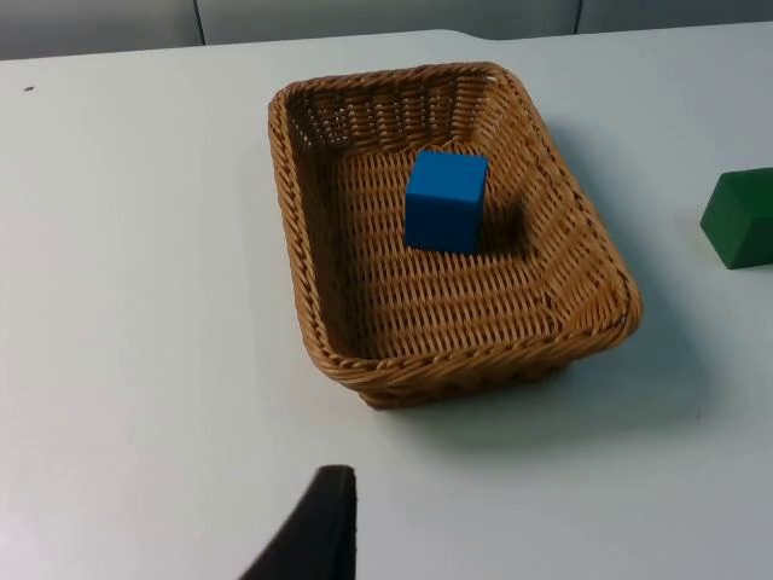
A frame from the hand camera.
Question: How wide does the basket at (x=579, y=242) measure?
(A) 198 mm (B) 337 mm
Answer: A

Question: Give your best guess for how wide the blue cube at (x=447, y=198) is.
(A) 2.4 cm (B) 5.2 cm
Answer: B

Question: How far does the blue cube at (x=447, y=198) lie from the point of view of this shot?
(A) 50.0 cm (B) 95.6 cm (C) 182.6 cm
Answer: A

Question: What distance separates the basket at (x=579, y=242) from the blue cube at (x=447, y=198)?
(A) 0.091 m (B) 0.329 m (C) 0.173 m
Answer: A

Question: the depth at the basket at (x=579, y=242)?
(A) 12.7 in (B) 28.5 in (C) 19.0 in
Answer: C

